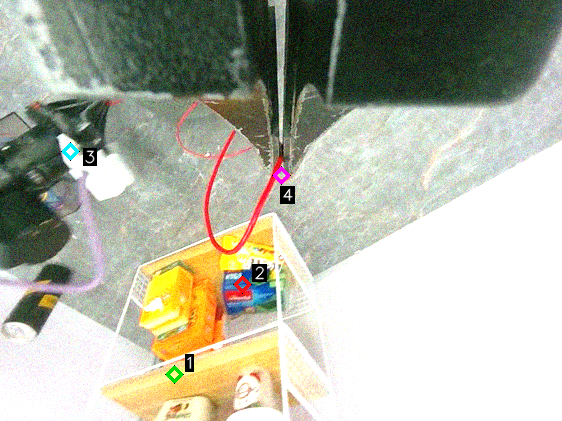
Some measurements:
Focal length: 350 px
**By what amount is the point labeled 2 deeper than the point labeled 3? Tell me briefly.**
Estimated 30.3 cm.

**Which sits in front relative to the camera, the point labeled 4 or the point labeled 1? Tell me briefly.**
I'd say the point labeled 1.

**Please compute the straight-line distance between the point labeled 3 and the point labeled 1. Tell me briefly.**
It's about 32.8 cm.

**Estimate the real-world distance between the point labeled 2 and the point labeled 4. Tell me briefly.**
Approximately 22.3 cm.

